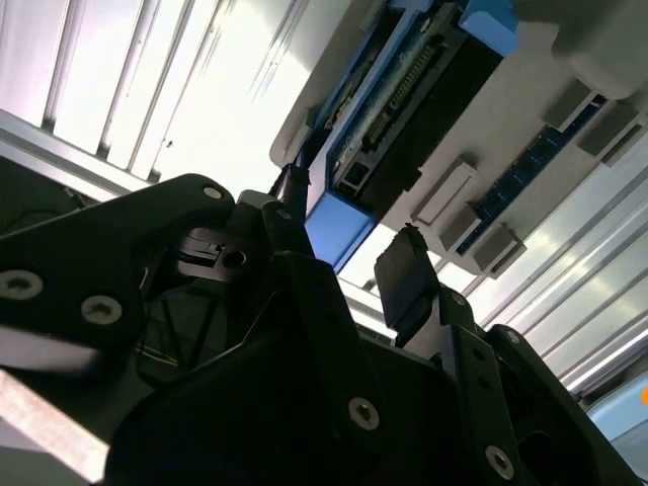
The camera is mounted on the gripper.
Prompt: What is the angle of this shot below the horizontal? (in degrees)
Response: ~59 degrees

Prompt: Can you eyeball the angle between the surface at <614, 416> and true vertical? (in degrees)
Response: ~87 degrees

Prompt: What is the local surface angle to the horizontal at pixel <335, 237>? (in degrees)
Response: ~2 degrees

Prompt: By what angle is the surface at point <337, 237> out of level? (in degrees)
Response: ~2 degrees

